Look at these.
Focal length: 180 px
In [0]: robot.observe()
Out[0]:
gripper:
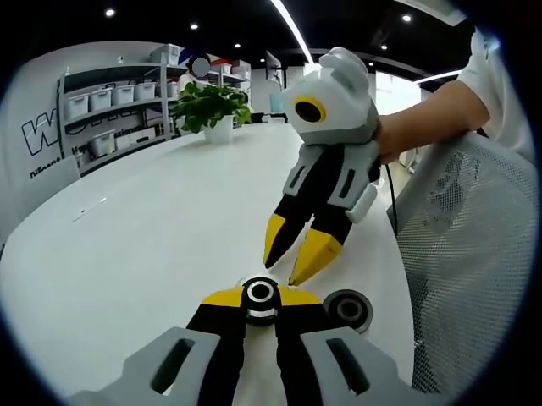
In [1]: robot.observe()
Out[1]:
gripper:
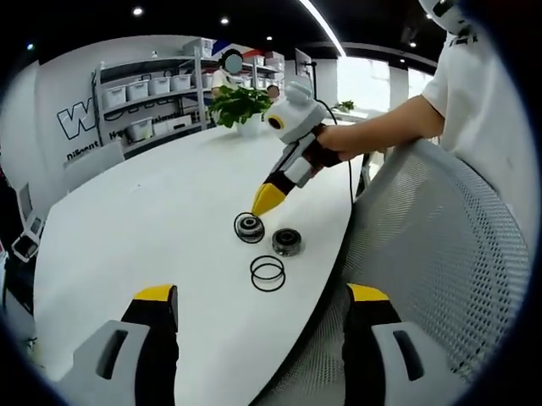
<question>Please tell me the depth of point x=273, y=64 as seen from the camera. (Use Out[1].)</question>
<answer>3447 mm</answer>
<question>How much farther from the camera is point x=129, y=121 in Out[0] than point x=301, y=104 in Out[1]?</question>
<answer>1614 mm</answer>
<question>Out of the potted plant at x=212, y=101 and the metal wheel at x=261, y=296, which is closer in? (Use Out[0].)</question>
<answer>The metal wheel</answer>
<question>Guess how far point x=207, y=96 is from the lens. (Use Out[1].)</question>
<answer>2628 mm</answer>
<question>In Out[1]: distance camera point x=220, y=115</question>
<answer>858 mm</answer>
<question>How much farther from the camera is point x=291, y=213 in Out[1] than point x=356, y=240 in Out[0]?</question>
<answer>134 mm</answer>
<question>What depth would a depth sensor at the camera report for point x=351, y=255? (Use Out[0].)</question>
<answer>179 mm</answer>
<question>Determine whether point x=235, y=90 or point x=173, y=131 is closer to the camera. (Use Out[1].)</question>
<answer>Point x=235, y=90</answer>
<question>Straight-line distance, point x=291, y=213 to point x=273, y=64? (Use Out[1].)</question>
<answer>4723 mm</answer>
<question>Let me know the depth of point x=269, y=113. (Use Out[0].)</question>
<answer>1890 mm</answer>
